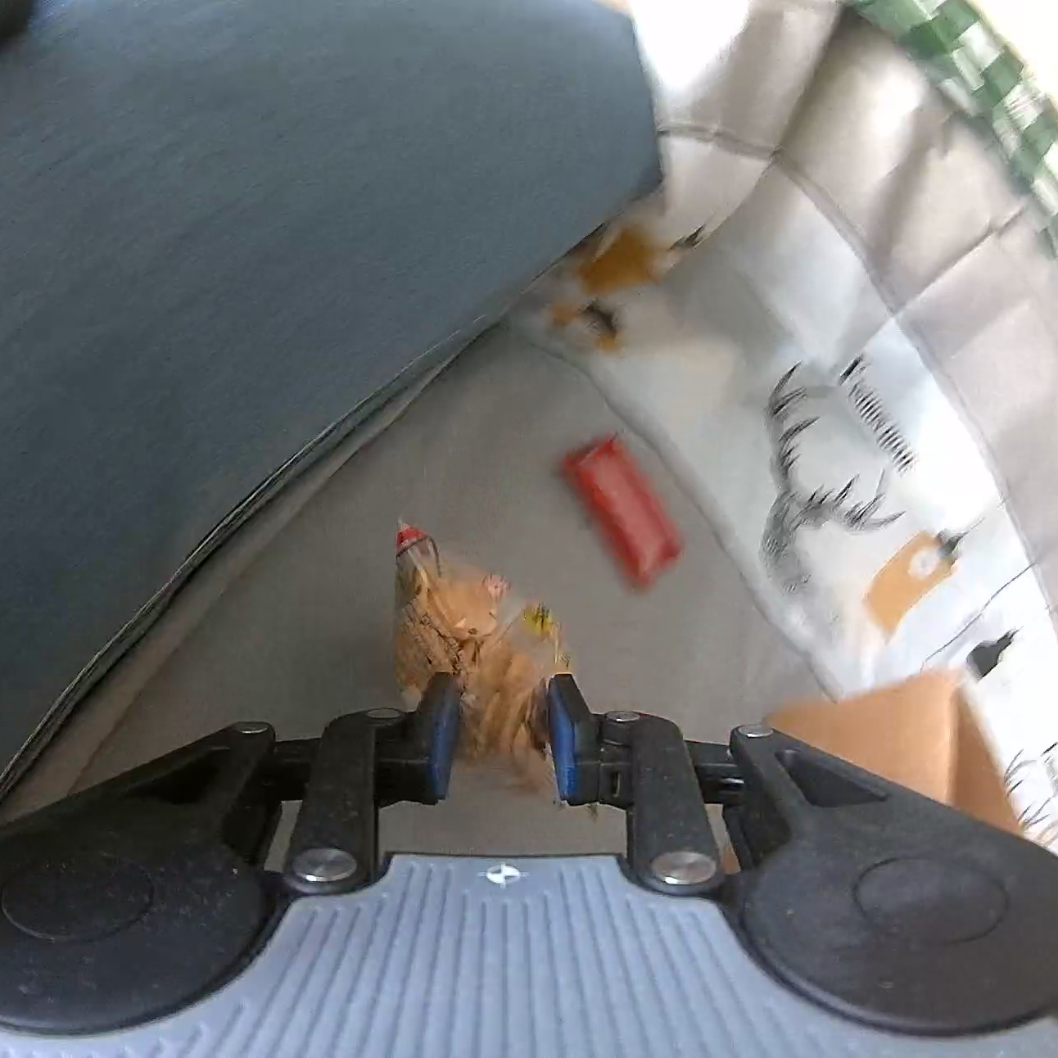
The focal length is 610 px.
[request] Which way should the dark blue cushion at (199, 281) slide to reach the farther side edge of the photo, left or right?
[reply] Right
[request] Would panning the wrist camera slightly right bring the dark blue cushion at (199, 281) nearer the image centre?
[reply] No
